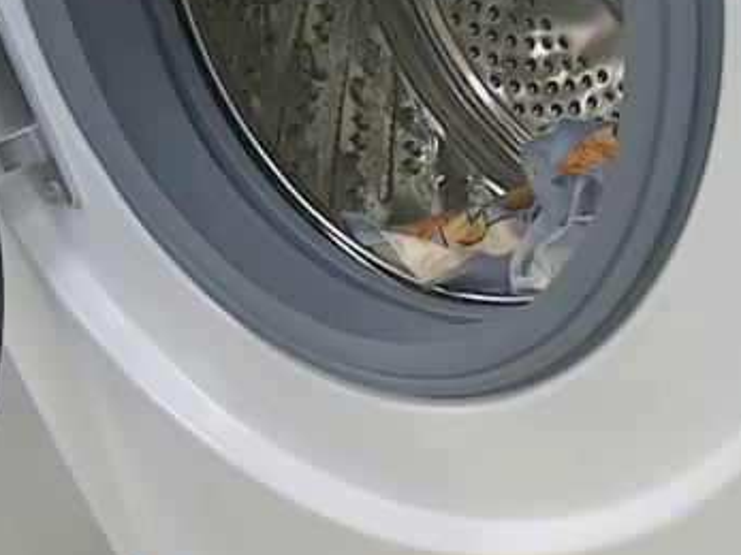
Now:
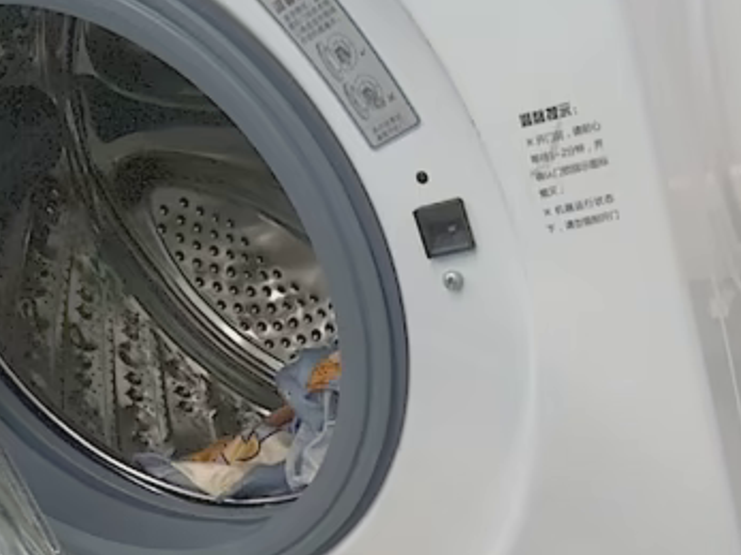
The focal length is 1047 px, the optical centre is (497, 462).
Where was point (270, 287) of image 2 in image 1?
[534, 39]
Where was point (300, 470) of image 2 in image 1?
[527, 270]
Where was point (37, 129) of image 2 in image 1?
out of view
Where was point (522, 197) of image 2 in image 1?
out of view
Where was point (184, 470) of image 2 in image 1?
[394, 243]
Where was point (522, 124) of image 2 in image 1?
out of view
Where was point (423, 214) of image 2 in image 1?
out of view
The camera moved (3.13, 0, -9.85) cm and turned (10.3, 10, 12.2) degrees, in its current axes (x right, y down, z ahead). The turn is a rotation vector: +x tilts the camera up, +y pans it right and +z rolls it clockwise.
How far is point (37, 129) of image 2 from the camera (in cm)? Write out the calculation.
In image 1: out of view, so can't triangulate
Estimated depth ≈ 68.3 cm
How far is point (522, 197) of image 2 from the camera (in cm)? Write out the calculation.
In image 1: out of view, so can't triangulate
Estimated depth ≈ 38.8 cm
